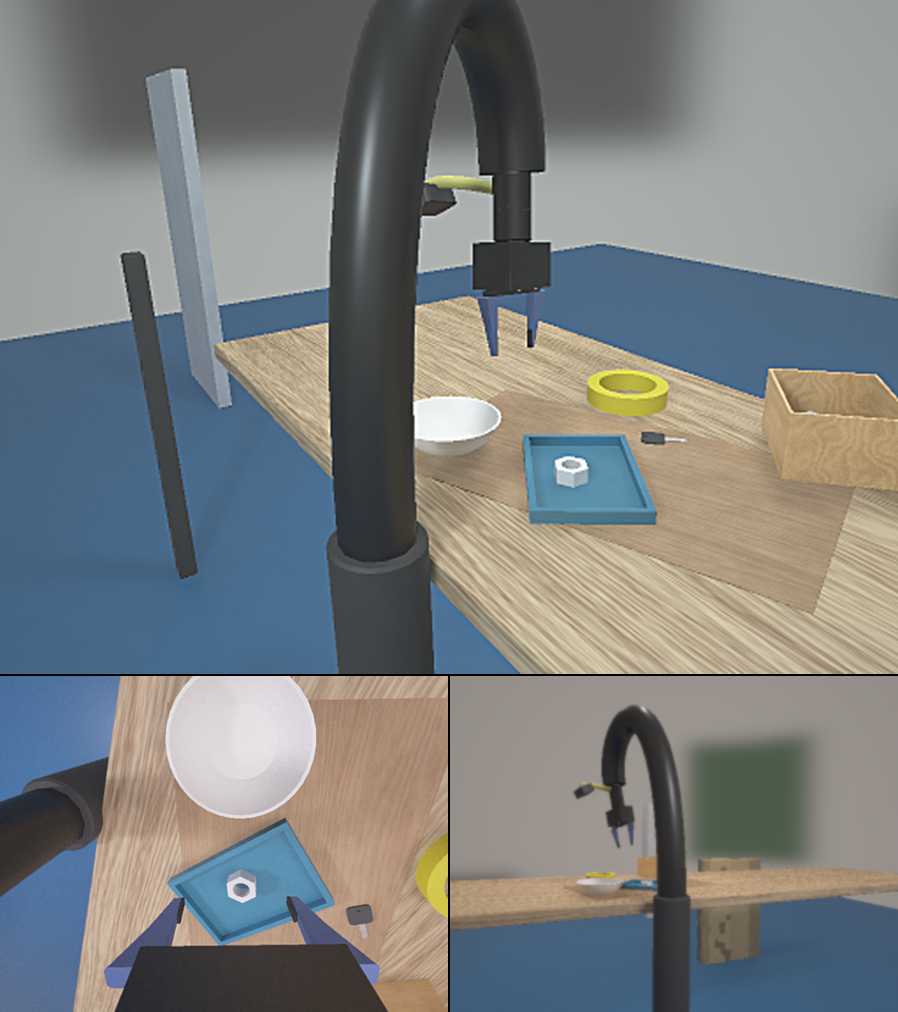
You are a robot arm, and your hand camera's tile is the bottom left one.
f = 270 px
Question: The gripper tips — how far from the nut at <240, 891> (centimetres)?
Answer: The fingertips are 14.8 cm from the nut at <240, 891>.

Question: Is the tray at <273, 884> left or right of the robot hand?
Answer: I'd say right.

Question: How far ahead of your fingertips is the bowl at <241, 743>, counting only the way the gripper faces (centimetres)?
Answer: Something like 11.7 cm.

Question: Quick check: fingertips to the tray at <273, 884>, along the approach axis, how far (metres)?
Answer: 0.128 m in the pointing direction.

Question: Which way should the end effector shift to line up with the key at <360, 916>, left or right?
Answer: Pretty sure it's right.

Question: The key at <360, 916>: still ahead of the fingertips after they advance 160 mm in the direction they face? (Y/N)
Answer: N

